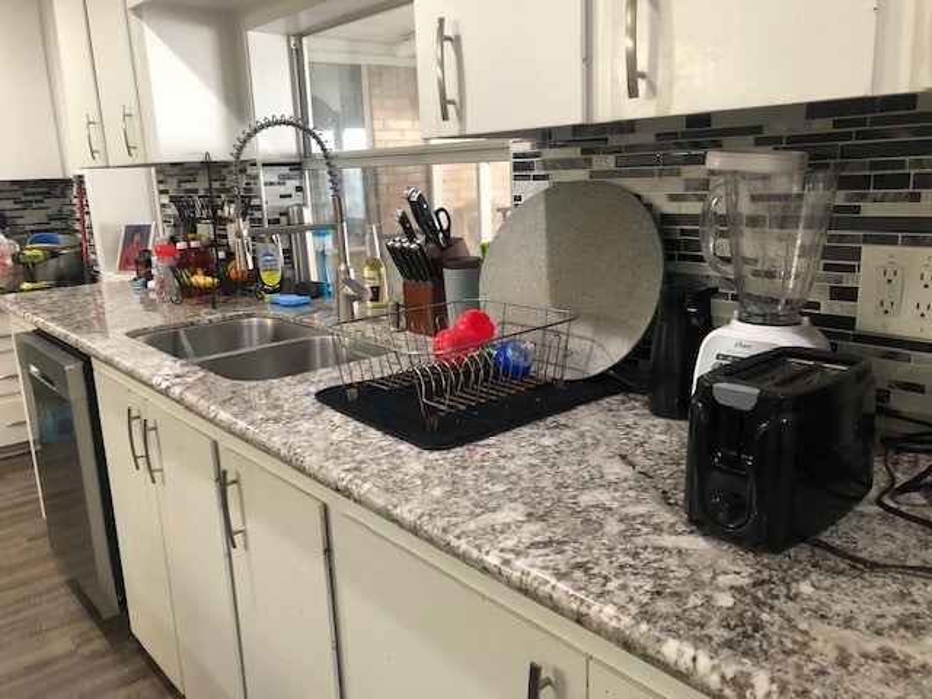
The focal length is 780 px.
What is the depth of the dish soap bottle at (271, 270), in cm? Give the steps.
Opposite edges: (267, 237), (273, 294)
Real size ≈ 20.2 cm
Apparent size = √((273 - 267)² + (294 - 237)²) = 57 px
Distance = focal length × real size / apparent size = 780 × 20.2 / 57 = 276.4 cm
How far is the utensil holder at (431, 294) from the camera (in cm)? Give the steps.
Opposite edges: (453, 237), (421, 334)
Real size ≈ 26.3 cm
Apparent size = √((453 - 421)² + (334 - 237)²) = 102 px
Distance = focal length × real size / apparent size = 780 × 26.3 / 102 = 201.1 cm
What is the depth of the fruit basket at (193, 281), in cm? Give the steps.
Opposite edges: (176, 282), (218, 282)
Real size ≈ 15.2 cm
Apparent size = 218 - 176 = 42 px
Distance = focal length × real size / apparent size = 780 × 15.2 / 42 = 282.3 cm
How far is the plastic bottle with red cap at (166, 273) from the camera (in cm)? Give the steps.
Opposite edges: (165, 236), (168, 299)
Real size ≈ 23.0 cm
Apparent size = √((168 - 165)² + (299 - 236)²) = 63 px
Distance = focal length × real size / apparent size = 780 × 23.0 / 63 = 284.8 cm
